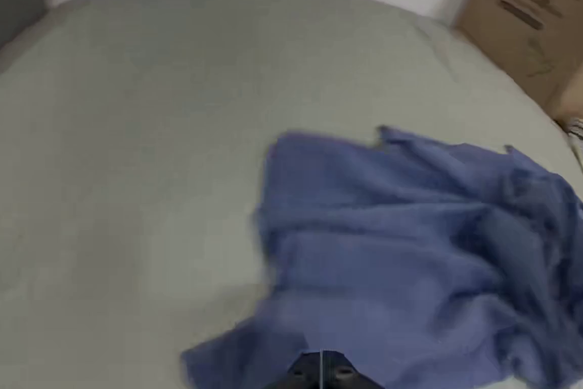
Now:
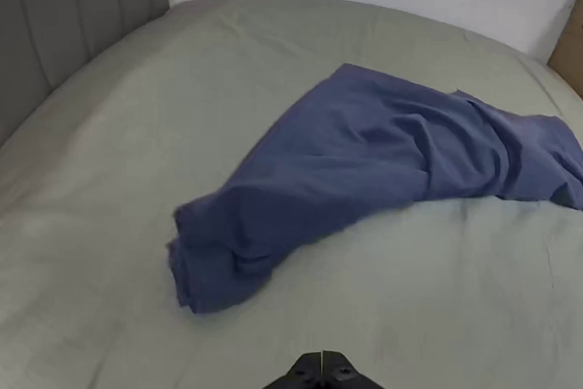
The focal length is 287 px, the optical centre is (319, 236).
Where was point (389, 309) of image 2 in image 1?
[107, 334]
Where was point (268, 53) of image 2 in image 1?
[99, 49]
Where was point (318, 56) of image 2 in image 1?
[146, 42]
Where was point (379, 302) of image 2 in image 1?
[98, 326]
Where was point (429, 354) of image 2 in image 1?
out of view
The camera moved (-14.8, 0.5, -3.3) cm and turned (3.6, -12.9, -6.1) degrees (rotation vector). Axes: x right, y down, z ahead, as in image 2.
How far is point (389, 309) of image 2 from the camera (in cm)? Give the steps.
Match in image 1: (107, 334)
Lens distortion: too large to triangulate
Estimated depth ≈ 19.0 cm
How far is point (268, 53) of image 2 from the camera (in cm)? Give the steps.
Match in image 1: (99, 49)
Lens distortion: too large to triangulate
Estimated depth ≈ 40.9 cm
